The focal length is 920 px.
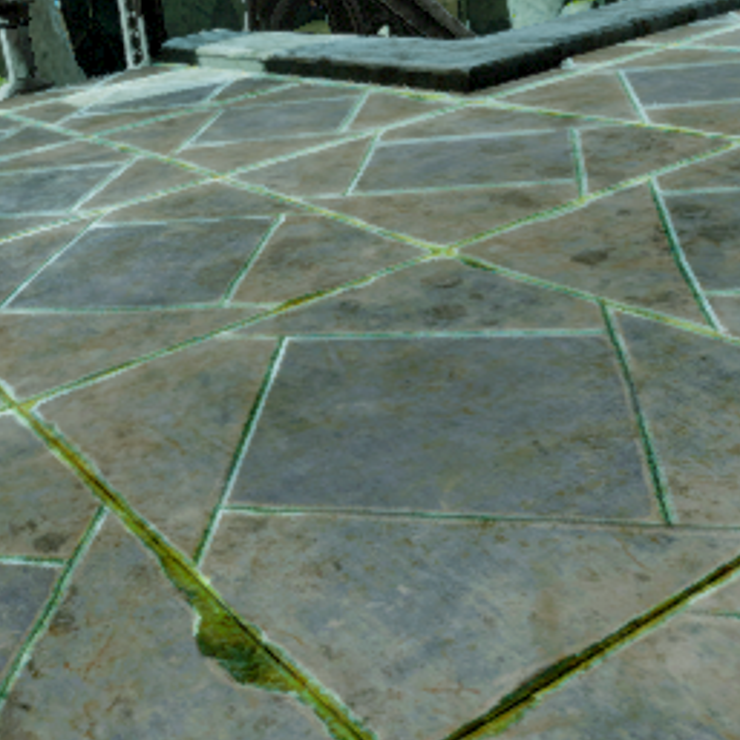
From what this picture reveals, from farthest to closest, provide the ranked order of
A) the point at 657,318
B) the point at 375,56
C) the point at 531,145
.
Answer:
the point at 375,56
the point at 531,145
the point at 657,318

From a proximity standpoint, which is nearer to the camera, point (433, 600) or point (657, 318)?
point (433, 600)

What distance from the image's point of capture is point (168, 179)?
11.3ft

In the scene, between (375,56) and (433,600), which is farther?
(375,56)

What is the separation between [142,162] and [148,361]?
6.30ft

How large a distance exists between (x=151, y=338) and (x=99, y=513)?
723 mm

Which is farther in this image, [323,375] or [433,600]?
[323,375]

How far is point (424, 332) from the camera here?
2105 millimetres

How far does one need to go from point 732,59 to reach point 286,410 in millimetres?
3388

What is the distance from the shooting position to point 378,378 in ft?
6.29

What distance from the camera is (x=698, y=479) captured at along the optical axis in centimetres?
157

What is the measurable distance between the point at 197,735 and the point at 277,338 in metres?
1.16

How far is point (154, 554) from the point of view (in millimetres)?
1400

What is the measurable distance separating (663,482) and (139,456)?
2.88ft

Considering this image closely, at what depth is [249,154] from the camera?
3.69m

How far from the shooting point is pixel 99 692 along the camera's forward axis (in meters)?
1.14

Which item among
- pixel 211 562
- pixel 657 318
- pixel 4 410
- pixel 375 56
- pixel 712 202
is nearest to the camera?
pixel 211 562

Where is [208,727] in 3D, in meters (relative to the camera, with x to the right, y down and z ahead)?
(-0.20, 0.44, 1.09)

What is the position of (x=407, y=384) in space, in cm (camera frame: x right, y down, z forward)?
(6, 3, 189)

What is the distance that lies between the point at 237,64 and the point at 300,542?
4.65 metres

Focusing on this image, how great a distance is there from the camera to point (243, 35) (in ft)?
19.9

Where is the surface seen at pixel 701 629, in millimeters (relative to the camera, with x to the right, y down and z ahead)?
(400, 333, 1266)

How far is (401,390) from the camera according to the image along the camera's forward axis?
187 centimetres
